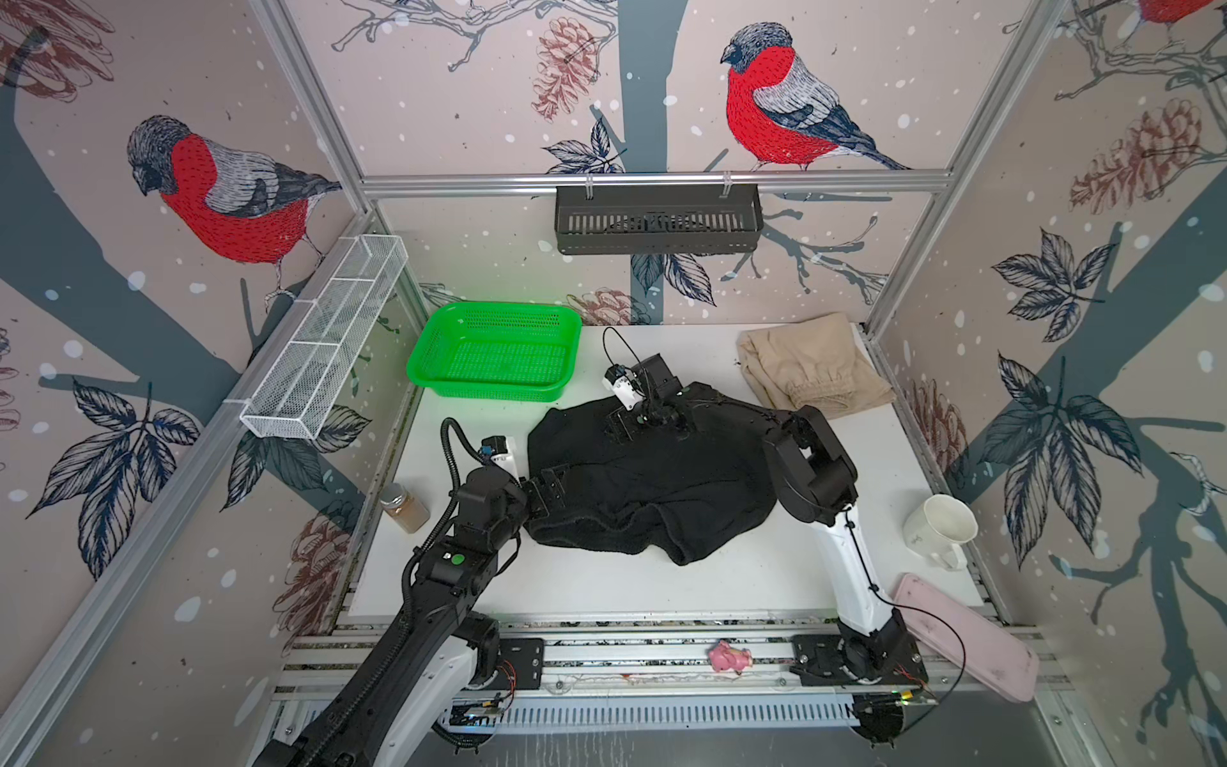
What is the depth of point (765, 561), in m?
0.852
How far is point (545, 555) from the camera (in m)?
0.865
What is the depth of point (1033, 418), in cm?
76.1
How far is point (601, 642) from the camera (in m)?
0.775
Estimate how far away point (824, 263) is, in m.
1.132
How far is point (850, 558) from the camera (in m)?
0.612
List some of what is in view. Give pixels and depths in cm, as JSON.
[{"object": "white mug", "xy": [935, 529], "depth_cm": 78.0}, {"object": "aluminium base rail", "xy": [718, 672], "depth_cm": 73.8}, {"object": "pink toy figure", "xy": [723, 658], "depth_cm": 72.4}, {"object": "pink cloth", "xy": [991, 661], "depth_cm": 71.3}]
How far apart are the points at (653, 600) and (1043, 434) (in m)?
0.693
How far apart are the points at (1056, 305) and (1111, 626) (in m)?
0.463
